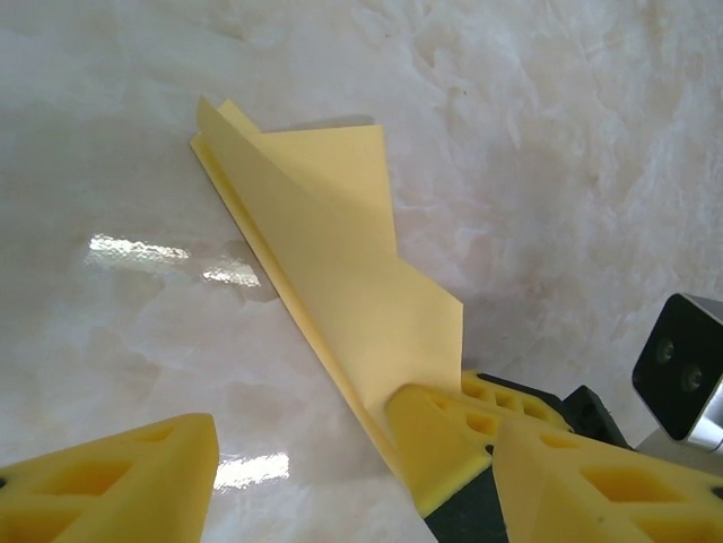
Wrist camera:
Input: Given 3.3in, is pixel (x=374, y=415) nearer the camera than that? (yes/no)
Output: no
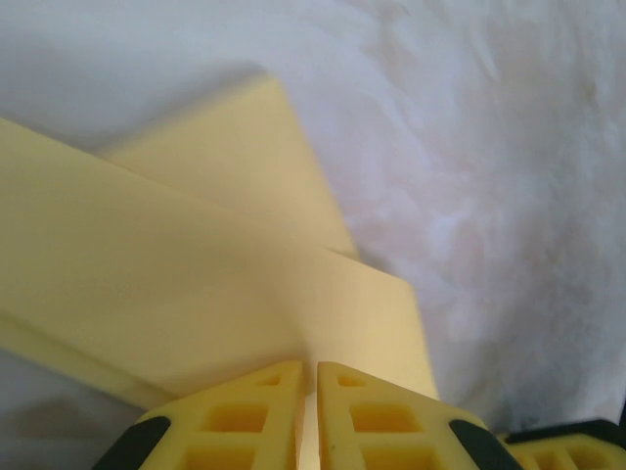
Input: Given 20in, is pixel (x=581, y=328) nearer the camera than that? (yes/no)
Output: yes
